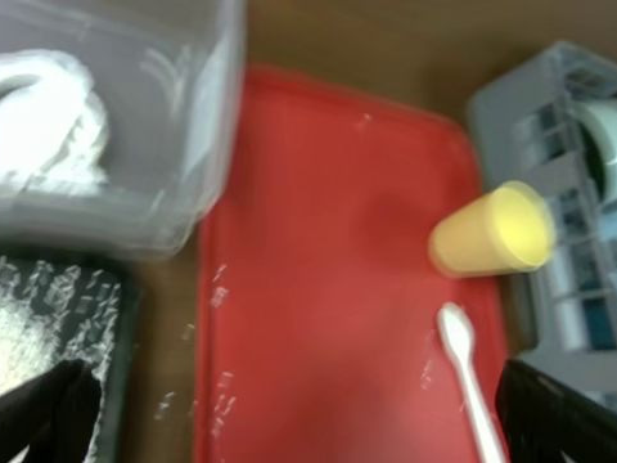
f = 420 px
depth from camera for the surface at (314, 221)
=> Roughly 0.361 metres
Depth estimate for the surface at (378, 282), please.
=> Roughly 0.375 metres
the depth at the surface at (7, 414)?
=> Roughly 0.066 metres
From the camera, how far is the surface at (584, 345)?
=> Roughly 0.390 metres
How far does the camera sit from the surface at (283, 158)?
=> Roughly 0.364 metres
